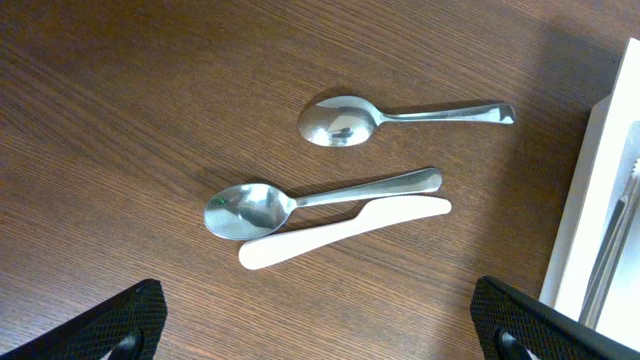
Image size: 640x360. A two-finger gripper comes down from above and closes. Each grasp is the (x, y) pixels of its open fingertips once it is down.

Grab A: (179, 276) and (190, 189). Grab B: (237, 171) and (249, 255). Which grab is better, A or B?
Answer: B

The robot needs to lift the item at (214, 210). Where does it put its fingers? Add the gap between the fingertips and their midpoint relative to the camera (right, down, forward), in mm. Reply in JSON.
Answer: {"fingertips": [[251, 171], [257, 251]], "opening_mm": 62, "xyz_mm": [-52, 23, 252]}

